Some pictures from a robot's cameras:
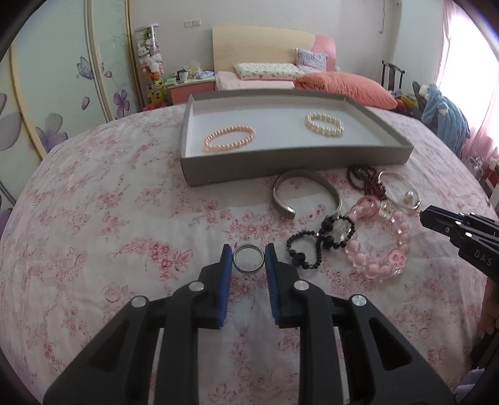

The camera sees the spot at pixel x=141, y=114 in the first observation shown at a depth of 32.7 cm.
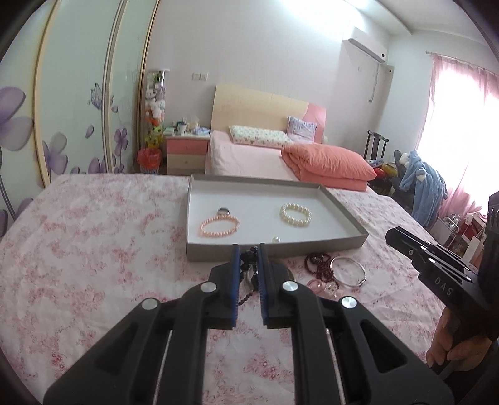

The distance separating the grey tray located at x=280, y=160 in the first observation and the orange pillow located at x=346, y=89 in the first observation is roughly 120.5 cm.
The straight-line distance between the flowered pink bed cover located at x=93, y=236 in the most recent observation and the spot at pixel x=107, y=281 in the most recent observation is 9.5 cm.
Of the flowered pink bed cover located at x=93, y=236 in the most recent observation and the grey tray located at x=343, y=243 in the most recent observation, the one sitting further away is the grey tray.
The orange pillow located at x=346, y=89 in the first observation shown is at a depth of 95.7 cm.
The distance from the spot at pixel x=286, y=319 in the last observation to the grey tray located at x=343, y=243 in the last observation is 27.7 cm.
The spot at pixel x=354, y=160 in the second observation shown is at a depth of 132.9 cm.
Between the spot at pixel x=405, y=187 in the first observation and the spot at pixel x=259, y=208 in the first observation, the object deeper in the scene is the spot at pixel x=405, y=187 in the first observation.
